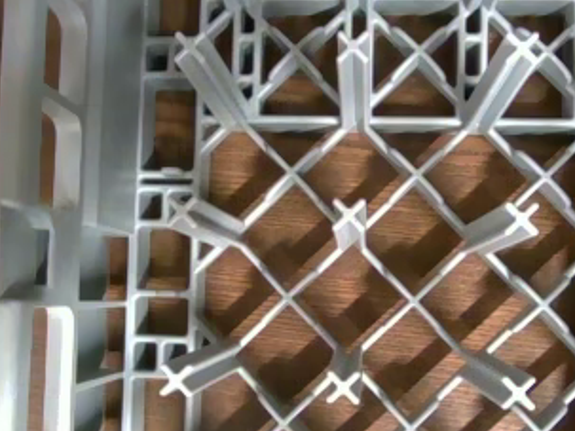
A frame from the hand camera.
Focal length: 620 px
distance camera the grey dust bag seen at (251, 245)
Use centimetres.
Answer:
I can't see the grey dust bag here.
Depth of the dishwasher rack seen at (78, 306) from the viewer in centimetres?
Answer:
Roughly 23.1 cm from the viewpoint.
